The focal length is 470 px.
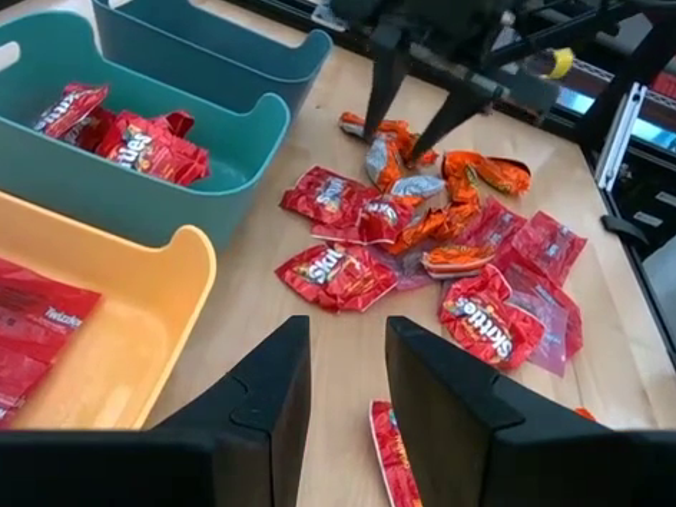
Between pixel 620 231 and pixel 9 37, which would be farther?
pixel 620 231

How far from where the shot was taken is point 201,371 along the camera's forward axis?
27.2 cm

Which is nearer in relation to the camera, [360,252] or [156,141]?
[156,141]

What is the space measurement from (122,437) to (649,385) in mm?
472

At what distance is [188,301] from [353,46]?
0.539 metres

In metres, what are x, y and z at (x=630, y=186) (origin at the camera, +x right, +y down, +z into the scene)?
(0.465, -0.106, 0.760)

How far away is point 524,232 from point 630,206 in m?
0.417

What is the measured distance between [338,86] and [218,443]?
58.8 centimetres

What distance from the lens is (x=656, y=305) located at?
0.494 m

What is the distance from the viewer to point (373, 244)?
15.48 inches

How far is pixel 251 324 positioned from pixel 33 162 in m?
0.165

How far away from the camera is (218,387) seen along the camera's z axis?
0.069 meters

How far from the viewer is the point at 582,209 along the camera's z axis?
0.582m

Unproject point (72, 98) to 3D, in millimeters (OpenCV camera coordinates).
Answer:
(-187, -110, 316)

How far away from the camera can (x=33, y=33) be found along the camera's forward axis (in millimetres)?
322

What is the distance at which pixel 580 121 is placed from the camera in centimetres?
71.8

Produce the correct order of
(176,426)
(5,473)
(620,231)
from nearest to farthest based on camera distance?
(5,473) → (176,426) → (620,231)

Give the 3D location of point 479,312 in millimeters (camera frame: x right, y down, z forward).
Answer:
(108, 46, 365)

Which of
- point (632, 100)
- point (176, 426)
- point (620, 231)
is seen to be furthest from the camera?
point (632, 100)

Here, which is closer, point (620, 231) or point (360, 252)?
point (360, 252)

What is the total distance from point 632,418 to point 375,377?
21.6cm

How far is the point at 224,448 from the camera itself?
0.132 feet

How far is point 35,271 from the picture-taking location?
0.869 ft
